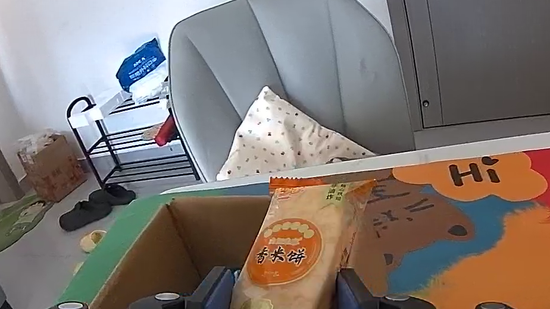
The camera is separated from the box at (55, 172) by 2.32 meters.
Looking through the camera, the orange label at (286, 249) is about 0.14 meters away.
